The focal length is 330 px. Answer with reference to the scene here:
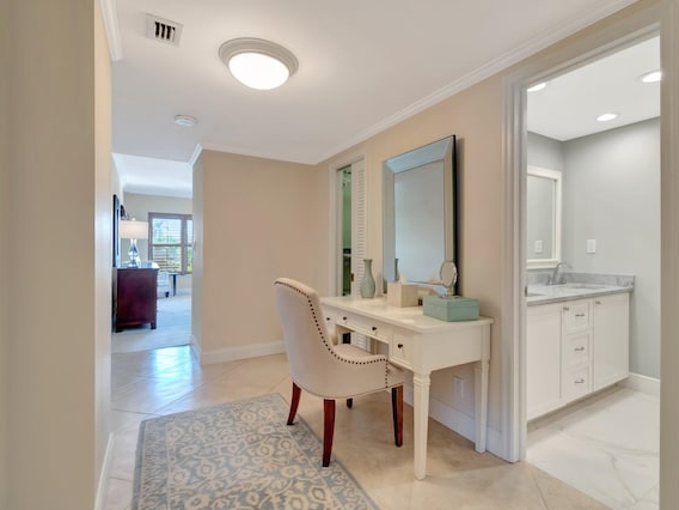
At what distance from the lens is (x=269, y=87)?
205 centimetres

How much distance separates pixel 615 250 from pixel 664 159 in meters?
2.03

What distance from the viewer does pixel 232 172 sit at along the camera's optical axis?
363 cm

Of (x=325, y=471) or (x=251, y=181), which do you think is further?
(x=251, y=181)

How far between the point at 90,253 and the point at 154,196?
8728 millimetres

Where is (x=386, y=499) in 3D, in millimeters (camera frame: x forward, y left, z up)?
(1518, -222, -1135)

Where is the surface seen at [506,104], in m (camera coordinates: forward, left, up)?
(1.79, -0.93, 0.84)

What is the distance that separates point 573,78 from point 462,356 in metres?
1.90

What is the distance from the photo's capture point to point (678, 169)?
115 centimetres

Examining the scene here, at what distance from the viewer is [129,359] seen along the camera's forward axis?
11.9 feet

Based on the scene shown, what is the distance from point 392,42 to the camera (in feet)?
5.68

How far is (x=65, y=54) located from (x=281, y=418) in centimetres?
221

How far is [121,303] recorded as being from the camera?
4.85 m

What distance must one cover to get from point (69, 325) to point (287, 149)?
9.36 feet

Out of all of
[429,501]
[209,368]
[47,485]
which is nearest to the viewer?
[47,485]

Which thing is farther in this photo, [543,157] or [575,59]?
[543,157]

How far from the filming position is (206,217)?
3.51m

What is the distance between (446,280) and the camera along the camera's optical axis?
1.94 m

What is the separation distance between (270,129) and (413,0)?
1.92m

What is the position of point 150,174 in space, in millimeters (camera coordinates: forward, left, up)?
(6320, 3509, 1504)

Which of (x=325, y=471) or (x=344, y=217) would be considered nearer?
(x=325, y=471)

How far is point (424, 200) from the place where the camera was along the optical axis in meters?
2.32

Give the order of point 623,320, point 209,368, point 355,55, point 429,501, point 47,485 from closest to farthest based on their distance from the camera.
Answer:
point 47,485 → point 429,501 → point 355,55 → point 623,320 → point 209,368
